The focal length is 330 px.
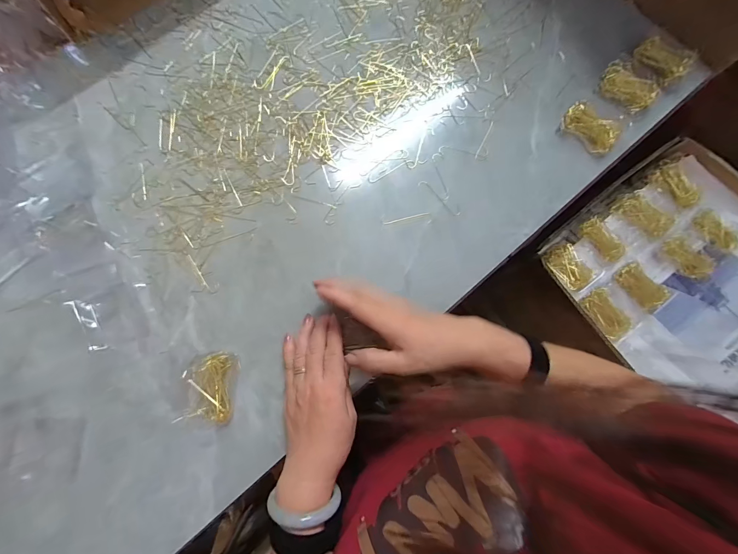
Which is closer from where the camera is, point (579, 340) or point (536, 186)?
point (536, 186)

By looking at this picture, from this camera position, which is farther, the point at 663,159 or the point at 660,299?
the point at 663,159

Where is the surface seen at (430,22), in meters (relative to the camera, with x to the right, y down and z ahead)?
(0.089, -0.366, 0.483)

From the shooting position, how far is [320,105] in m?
0.445

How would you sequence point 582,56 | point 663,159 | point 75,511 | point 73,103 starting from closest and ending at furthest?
point 75,511 < point 73,103 < point 582,56 < point 663,159

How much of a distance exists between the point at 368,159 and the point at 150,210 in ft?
0.903

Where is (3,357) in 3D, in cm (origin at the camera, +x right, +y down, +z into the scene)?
(-40.7, 9.0, 37.3)

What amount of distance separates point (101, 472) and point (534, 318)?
65.0cm

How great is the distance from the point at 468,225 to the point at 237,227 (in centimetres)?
28.4

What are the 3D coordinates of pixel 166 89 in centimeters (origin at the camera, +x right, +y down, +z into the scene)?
(-27.0, -25.0, 44.6)

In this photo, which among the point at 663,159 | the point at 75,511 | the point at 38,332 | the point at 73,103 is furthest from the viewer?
the point at 663,159

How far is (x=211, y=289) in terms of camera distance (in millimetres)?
391

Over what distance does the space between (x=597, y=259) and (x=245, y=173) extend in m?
0.529

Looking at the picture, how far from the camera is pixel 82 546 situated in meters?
0.338

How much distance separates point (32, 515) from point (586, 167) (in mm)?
748

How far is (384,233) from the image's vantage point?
0.408 m

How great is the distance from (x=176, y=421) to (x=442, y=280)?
0.333 metres

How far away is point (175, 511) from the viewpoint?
34.4 cm

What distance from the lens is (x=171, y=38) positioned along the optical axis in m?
0.463

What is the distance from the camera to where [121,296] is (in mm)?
388

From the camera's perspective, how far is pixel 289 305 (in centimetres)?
39.1

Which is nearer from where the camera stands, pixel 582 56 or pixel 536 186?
pixel 536 186

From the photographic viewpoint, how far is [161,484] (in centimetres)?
35.0
